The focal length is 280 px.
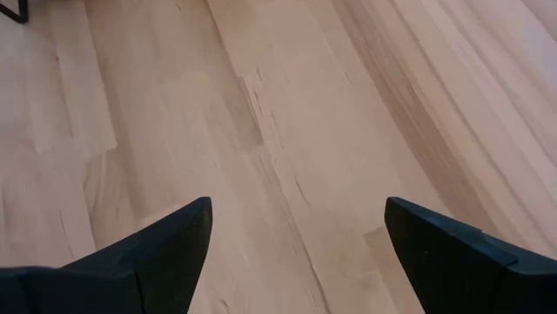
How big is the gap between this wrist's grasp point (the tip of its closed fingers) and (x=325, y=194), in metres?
0.131

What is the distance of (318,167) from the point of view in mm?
242

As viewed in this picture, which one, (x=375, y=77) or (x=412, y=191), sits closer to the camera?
(x=412, y=191)

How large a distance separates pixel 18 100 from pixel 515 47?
0.503 metres

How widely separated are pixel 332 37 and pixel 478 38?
12.5 cm

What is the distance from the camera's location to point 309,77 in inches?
10.31

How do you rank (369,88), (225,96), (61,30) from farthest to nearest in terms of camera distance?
(61,30) > (225,96) > (369,88)

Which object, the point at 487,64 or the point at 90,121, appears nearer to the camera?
the point at 487,64

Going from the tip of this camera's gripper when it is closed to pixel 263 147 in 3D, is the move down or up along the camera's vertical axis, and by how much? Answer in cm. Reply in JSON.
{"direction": "up", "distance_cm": 2.9}

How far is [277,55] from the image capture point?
0.273m

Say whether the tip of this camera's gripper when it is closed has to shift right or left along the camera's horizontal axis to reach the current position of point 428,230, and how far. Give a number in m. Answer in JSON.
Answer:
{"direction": "right", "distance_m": 0.034}

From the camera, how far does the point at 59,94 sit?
1.017 ft

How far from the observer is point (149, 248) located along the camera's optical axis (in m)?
0.066

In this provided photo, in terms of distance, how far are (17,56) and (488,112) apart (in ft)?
1.640

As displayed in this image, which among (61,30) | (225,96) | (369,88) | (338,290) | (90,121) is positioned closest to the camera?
(338,290)

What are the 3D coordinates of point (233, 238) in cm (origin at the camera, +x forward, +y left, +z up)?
(24.1, 3.6, -6.8)

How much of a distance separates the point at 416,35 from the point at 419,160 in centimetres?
11.6

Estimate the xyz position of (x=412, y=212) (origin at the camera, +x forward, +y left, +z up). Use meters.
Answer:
(0.090, -0.044, -0.017)

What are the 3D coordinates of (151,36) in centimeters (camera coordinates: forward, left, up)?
(30.5, 13.5, 13.4)

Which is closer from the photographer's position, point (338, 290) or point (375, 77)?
point (338, 290)

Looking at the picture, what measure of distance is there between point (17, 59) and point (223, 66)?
260mm

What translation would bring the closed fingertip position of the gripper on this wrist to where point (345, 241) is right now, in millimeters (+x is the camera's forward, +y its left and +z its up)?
(116, -45, -47)

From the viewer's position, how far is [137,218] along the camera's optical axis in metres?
0.261

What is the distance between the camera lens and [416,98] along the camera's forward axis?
0.789ft

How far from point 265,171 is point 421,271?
17.4cm

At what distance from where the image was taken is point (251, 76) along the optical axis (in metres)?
0.273

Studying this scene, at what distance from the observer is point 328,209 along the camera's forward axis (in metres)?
0.233
